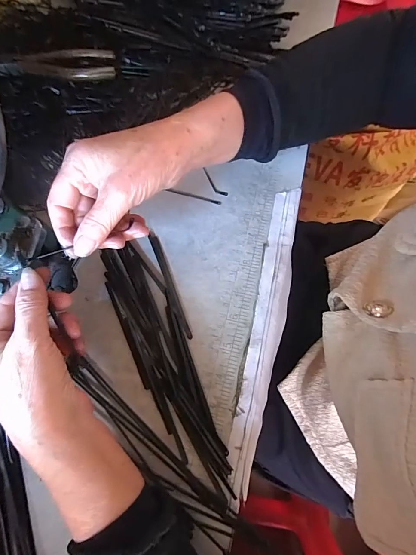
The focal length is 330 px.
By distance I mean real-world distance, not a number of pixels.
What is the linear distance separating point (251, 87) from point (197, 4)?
0.168 metres

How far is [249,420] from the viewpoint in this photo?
0.821 feet

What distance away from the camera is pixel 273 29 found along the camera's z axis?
0.361 meters

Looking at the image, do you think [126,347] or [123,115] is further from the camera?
[123,115]

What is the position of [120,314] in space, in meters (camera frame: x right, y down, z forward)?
(-0.079, 0.034, 0.282)

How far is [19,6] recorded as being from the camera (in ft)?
1.326

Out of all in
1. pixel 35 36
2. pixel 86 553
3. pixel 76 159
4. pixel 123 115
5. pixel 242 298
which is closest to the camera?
pixel 86 553

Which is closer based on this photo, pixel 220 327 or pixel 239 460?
pixel 239 460

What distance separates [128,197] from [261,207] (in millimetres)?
135

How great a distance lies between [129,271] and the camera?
0.294 metres

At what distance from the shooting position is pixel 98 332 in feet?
0.916

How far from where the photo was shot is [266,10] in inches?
14.19

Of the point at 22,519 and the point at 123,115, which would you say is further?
the point at 123,115

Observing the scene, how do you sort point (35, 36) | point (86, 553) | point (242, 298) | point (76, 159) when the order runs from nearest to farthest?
1. point (86, 553)
2. point (76, 159)
3. point (242, 298)
4. point (35, 36)

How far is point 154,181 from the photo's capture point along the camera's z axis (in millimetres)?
229

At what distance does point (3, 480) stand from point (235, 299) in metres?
0.235

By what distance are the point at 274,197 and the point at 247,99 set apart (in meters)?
0.087

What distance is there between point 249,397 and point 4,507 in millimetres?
205

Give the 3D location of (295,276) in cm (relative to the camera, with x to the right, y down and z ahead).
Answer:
(12.2, 0.1, 48.8)

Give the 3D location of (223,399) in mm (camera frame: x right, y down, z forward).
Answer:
(11, 98, 260)

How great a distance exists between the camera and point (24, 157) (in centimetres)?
31.5

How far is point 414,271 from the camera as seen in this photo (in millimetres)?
244

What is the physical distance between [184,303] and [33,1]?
1.408 feet
